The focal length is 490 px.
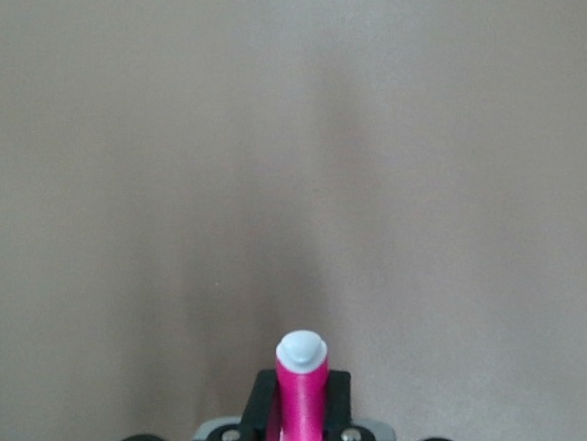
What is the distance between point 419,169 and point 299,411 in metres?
0.23

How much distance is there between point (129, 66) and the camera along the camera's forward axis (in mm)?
373

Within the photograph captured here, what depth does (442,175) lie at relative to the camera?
0.33 metres

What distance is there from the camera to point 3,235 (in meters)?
0.34

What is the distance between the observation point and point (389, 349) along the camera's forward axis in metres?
0.30

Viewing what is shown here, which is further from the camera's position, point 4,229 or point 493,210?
point 4,229

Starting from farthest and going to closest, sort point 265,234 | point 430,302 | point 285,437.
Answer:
point 265,234
point 430,302
point 285,437

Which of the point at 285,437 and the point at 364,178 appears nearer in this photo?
the point at 285,437

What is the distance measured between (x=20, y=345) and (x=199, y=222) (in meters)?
0.14

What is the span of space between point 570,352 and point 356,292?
140mm

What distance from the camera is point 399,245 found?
0.32 metres

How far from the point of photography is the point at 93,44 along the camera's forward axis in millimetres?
381

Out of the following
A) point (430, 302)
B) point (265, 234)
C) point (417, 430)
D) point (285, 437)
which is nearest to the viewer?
point (285, 437)

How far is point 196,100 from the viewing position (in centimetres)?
36.0

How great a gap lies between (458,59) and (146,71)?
233 millimetres

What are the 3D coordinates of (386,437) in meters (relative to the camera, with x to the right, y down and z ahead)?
(0.026, 0.060, 0.130)

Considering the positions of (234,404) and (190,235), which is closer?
(234,404)

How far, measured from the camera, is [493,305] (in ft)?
0.98

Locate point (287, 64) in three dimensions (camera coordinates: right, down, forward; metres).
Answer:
(-0.004, -0.116, 0.362)

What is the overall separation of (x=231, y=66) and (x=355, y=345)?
220 mm

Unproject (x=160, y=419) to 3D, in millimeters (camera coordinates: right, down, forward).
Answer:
(-80, 121, 300)

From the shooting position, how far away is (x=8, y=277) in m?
0.33

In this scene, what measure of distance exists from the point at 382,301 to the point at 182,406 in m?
0.14
